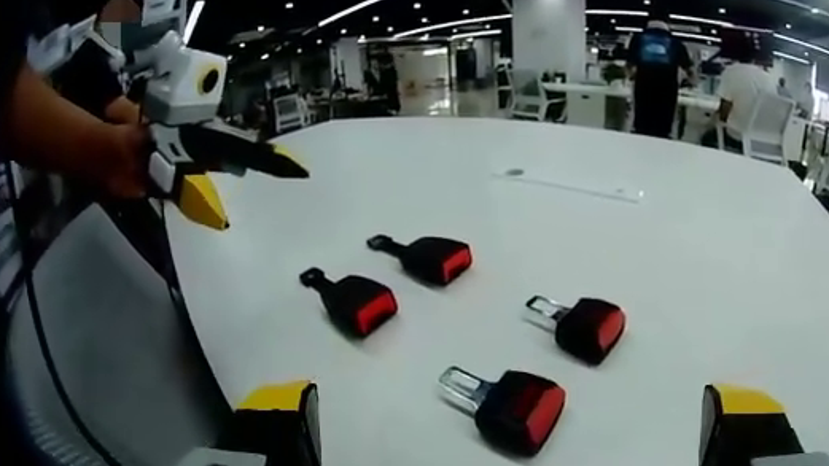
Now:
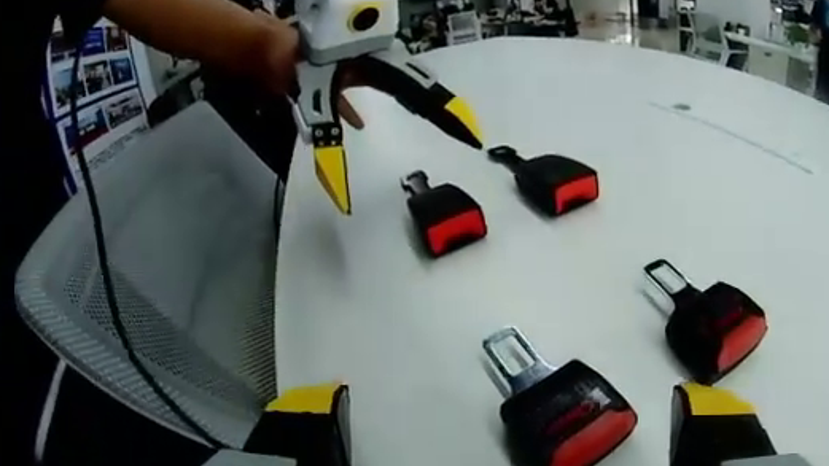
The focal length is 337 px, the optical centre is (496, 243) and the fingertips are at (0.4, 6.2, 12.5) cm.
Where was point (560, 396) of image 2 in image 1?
[512, 395]
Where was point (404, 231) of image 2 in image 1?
[327, 322]
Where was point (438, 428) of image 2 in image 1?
[430, 449]
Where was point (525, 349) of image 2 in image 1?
[470, 375]
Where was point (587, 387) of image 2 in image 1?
[525, 380]
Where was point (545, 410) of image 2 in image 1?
[505, 408]
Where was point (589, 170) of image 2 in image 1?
[461, 244]
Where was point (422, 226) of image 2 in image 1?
[345, 314]
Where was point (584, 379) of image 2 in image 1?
[522, 379]
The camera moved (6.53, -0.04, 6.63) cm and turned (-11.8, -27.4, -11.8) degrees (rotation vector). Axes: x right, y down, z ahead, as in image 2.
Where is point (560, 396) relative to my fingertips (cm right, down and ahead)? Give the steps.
Match in image 1: (512, 395)
Lens distortion: too large to triangulate
Depth ≈ 13.3 cm
Right of the camera ≈ 2.8 cm
Down from the camera ≈ 6.6 cm
From the fingertips = (right, down, depth) − fingertips = (2.8, 6.6, 13.3) − (0.4, 6.2, 12.5) = (2.4, 0.4, 0.8) cm
Would closing now pinch that exact spot? maybe
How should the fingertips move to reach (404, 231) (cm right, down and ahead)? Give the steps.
Match in image 1: (327, 322)
Lens distortion: too large to triangulate
Depth ≈ 30.5 cm
Right of the camera ≈ -8.5 cm
Down from the camera ≈ -1.1 cm
From the fingertips = (right, down, depth) − fingertips = (-8.5, -1.1, 30.5) − (0.4, 6.2, 12.5) = (-8.9, -7.3, 18.0) cm
Would closing now pinch that exact spot? no
